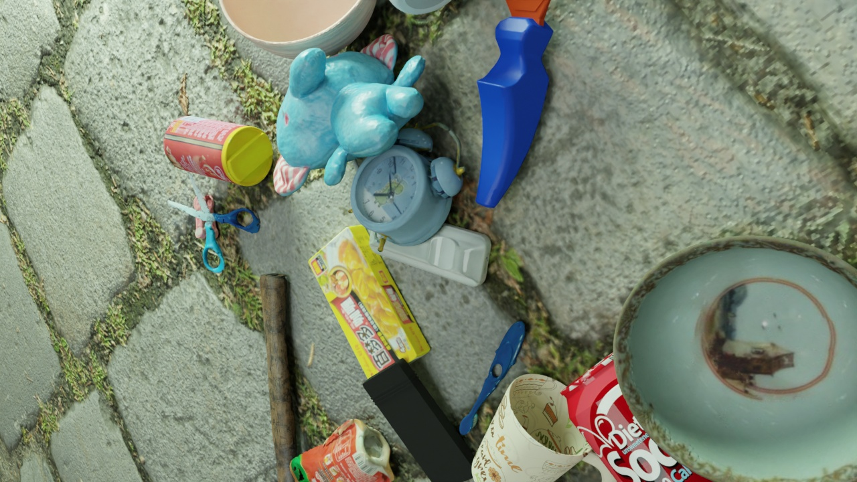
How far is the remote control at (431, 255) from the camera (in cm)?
58.8
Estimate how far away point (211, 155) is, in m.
0.681
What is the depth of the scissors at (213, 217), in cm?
75.2
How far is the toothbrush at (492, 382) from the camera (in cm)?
56.9
